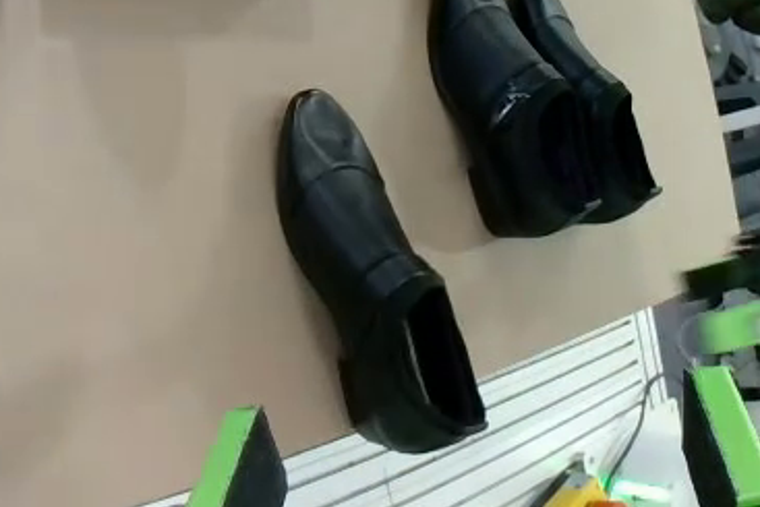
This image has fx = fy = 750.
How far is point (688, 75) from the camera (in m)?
1.011
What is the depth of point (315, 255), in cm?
51.3
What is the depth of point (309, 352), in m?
0.530
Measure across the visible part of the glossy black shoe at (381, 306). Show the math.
Physical size ≈ 26.8 cm
Endpoints: (304, 91), (432, 448)
Size in pixels = √((432 - 304)² + (448 - 91)²) = 379 px
